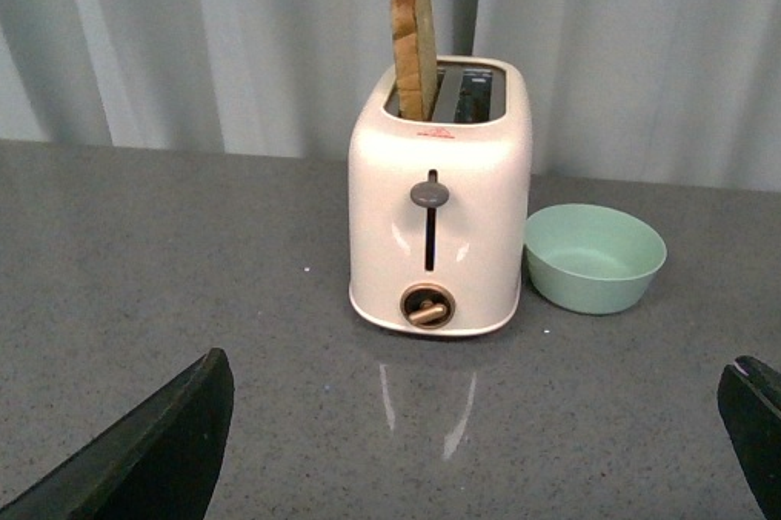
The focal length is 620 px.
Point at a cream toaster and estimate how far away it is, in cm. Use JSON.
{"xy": [438, 186], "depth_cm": 37.4}
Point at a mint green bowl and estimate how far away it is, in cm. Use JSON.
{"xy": [595, 259], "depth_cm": 56.5}
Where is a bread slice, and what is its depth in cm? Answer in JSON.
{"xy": [414, 43], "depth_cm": 41.2}
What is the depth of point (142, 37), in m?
0.69
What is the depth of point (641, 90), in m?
0.66
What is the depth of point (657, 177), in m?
0.71
